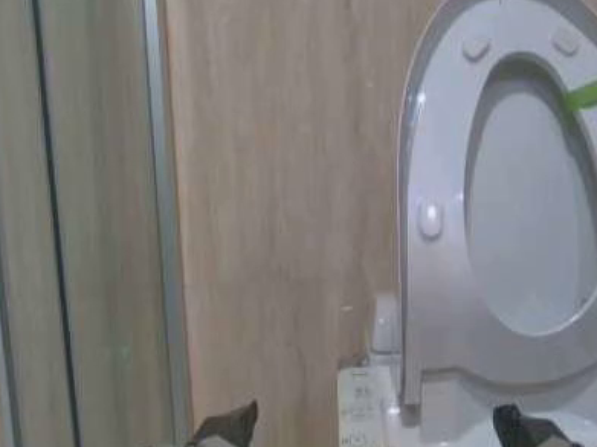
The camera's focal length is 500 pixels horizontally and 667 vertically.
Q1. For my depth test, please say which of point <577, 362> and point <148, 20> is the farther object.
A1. point <148, 20>

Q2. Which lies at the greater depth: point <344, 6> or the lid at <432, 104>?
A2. point <344, 6>

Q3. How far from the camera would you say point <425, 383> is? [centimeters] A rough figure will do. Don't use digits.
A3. sixty-six centimetres

